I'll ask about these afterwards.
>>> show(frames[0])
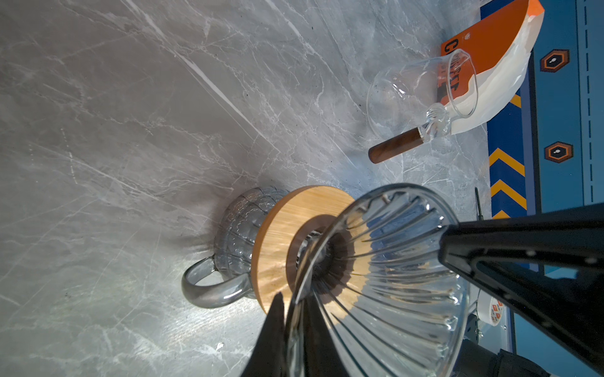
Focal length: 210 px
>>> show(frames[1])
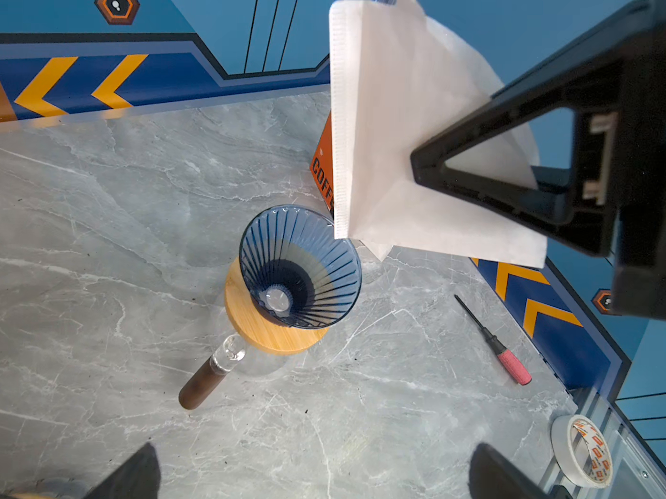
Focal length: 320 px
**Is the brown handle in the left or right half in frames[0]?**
Right

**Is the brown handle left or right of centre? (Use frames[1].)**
Left

